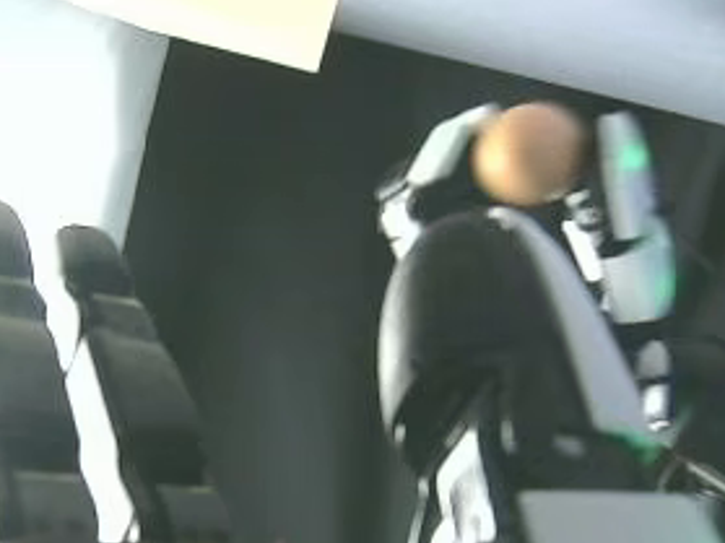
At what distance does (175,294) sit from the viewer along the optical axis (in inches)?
32.71

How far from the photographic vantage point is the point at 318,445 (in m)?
0.817

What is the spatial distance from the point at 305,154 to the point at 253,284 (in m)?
0.137

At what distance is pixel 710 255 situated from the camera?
85.1cm

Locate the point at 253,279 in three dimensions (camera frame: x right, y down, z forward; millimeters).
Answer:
(-108, 7, 840)

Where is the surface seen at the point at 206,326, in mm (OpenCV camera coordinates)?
(-154, 52, 828)

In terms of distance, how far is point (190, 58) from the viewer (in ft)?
2.848

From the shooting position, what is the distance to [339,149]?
0.869 metres

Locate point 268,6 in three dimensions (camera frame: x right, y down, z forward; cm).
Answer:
(-4.3, -11.8, 40.0)

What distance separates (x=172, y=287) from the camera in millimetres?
832

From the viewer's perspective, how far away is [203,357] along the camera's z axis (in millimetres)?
823

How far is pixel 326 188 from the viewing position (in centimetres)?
86.1

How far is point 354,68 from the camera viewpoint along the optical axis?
0.884m
